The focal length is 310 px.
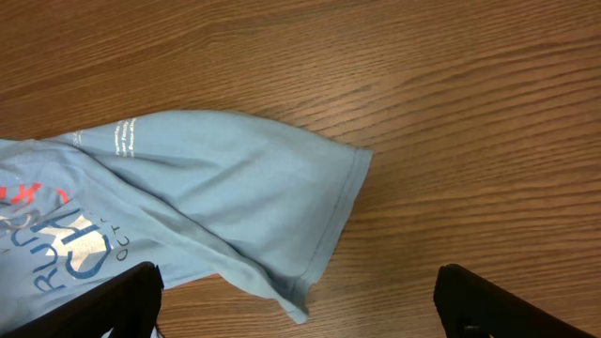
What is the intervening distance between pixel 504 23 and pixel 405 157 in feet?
0.501

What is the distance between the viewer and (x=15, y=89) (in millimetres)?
358

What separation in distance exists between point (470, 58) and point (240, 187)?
0.844 feet

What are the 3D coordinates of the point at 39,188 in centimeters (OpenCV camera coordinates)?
(-30.6, 2.4, 35.7)

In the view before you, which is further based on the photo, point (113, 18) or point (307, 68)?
point (113, 18)

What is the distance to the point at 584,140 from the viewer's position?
0.273m

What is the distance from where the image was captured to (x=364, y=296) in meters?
0.306

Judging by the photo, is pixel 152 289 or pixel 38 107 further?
pixel 38 107

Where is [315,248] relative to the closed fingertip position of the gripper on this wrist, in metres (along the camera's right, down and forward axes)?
(0.019, 0.047, 0.217)

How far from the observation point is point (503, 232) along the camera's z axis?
0.285 m

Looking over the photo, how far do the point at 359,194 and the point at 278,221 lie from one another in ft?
0.285

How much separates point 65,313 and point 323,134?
0.264 m

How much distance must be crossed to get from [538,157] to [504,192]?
4.3 cm

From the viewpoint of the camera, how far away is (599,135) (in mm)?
271

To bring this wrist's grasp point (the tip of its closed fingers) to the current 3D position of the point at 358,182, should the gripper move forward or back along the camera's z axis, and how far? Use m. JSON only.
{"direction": "forward", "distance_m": 0.209}

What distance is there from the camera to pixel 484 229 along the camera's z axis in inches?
11.32

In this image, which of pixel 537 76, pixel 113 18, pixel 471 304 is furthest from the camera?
pixel 113 18

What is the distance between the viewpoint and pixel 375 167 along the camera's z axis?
0.988 ft

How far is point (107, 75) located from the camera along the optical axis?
13.40 inches

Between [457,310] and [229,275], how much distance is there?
0.276m

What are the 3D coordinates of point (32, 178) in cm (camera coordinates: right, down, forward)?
(-31.5, 1.3, 35.8)

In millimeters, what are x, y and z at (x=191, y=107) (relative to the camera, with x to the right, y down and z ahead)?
(-115, -65, 327)

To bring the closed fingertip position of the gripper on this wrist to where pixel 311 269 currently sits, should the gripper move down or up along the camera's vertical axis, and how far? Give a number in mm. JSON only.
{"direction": "down", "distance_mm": 70}

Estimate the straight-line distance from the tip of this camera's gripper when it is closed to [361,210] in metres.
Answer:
0.219

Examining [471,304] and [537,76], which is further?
[537,76]

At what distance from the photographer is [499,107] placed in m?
0.282

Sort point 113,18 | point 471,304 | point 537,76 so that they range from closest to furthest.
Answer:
point 471,304, point 537,76, point 113,18
